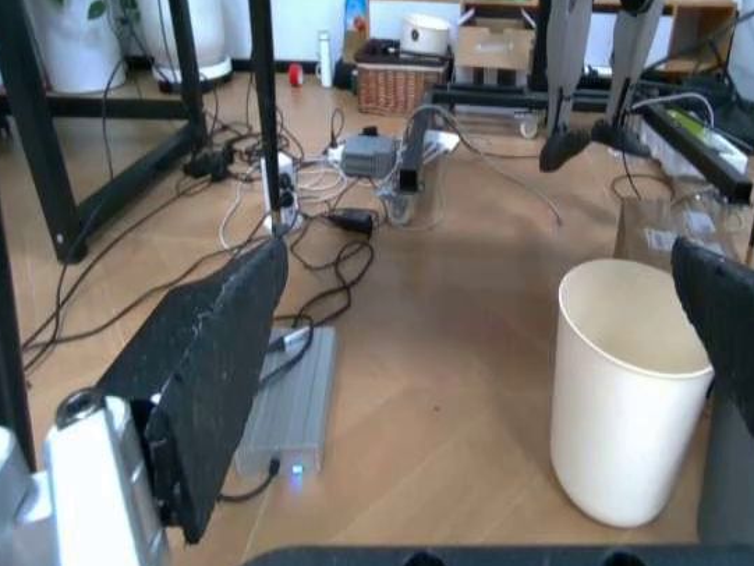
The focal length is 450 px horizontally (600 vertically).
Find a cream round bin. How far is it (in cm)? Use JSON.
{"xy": [629, 385], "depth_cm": 55.5}
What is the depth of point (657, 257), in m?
0.830
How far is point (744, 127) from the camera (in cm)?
184.2
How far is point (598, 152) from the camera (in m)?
1.819
